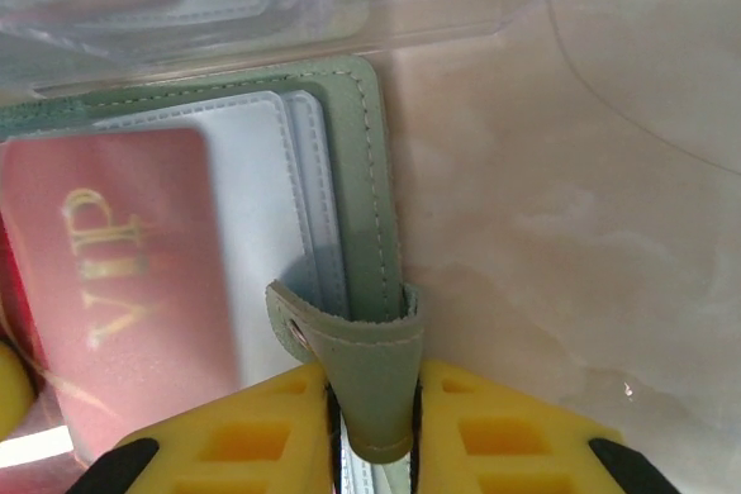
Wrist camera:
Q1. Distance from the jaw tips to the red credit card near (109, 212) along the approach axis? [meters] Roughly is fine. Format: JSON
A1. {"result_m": 0.01}

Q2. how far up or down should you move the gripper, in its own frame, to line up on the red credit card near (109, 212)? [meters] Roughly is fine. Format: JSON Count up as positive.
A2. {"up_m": 0.03}

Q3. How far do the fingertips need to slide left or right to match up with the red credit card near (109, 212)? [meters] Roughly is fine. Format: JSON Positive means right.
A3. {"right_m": -0.05}

